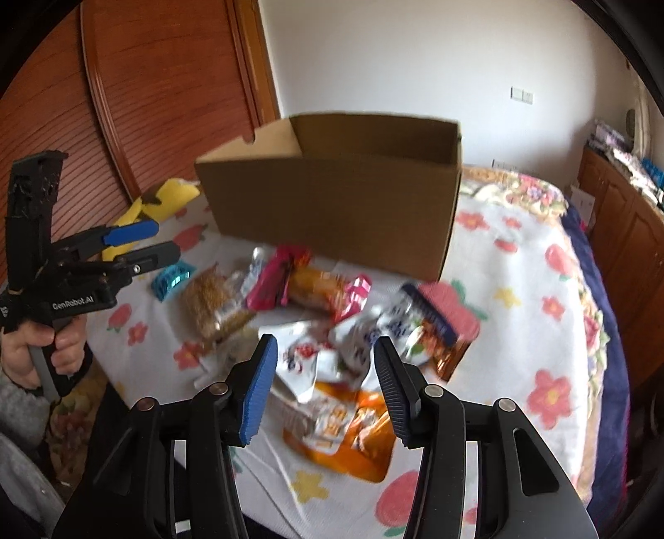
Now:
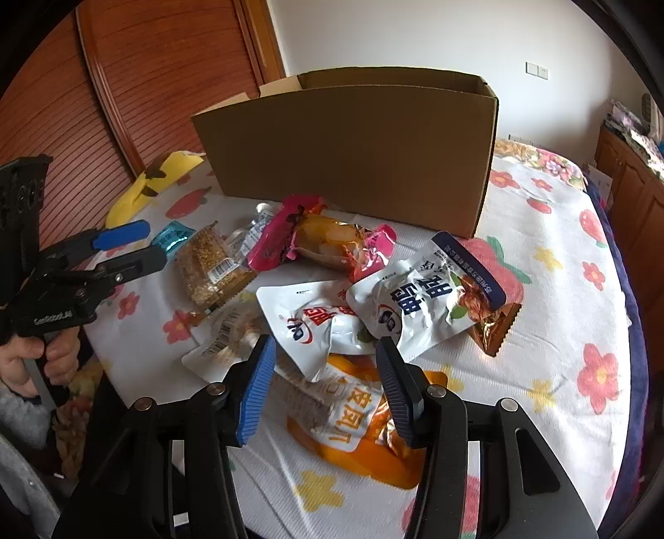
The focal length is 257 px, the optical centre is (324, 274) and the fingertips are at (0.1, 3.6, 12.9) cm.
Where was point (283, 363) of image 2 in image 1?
[278, 387]
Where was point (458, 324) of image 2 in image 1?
[417, 358]
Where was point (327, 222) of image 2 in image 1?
[314, 274]
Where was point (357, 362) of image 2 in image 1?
[337, 387]
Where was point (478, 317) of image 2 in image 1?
[434, 352]
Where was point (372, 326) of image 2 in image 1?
[348, 360]
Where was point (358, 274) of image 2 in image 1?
[338, 318]
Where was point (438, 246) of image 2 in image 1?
[406, 293]
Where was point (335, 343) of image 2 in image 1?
[319, 373]
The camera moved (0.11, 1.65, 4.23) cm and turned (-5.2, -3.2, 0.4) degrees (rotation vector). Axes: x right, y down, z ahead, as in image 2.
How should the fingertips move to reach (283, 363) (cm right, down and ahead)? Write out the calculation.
Same point in image 1: (278, 387)
Lens distortion: too large to triangulate
Estimated depth ≈ 13.3 cm
Right of the camera ≈ -2.3 cm
Down from the camera ≈ 4.8 cm
From the fingertips = (right, down, depth) - fingertips = (-2.3, 4.8, 13.3) - (0.1, 3.6, 12.9) = (-2.4, 1.2, 0.4) cm
If I closed now, would that point be between the fingertips? maybe
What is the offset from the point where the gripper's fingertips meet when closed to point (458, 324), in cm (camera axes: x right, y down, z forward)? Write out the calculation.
Same point in image 1: (417, 358)
Lens distortion: too large to triangulate
Estimated depth ≈ 12.7 cm
Right of the camera ≈ 7.4 cm
Down from the camera ≈ 2.8 cm
From the fingertips = (right, down, depth) - fingertips = (7.4, 2.8, 12.7) - (0.1, 3.6, 12.9) = (7.3, -0.8, -0.2) cm
If I closed now, would that point be between the fingertips? no
